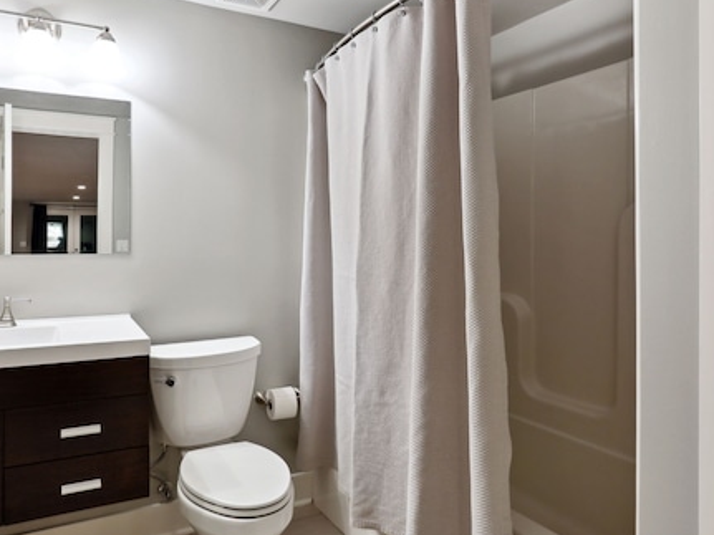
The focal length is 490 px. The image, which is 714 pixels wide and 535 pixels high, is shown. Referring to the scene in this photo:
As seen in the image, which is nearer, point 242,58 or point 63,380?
point 63,380

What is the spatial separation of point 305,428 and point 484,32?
1699mm

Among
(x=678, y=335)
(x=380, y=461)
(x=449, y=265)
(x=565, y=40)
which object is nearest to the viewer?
(x=678, y=335)

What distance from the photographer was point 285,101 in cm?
239

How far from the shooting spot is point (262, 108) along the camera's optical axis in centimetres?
232

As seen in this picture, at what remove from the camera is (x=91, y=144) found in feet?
6.37

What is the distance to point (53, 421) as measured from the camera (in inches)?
59.4

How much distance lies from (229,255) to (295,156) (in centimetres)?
60

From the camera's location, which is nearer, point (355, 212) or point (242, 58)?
point (355, 212)

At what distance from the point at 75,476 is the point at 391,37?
1814 mm

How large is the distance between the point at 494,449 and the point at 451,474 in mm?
231

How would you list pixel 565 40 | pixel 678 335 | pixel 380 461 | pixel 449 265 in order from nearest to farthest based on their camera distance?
pixel 678 335, pixel 449 265, pixel 380 461, pixel 565 40

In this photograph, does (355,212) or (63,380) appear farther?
(355,212)

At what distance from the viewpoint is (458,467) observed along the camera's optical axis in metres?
1.51

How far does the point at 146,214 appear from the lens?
2.06 metres

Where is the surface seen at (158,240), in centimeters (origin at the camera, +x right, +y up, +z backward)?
(-89, 12, -209)

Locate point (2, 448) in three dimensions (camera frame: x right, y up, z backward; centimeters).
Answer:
(-112, -57, -143)

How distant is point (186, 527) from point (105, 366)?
1.00 metres

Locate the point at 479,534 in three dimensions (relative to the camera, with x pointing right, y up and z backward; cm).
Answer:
(30, -68, -133)

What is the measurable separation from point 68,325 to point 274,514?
1045mm

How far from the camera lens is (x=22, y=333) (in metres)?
1.71

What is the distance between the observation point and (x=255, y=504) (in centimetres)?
155

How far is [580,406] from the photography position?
2054 millimetres
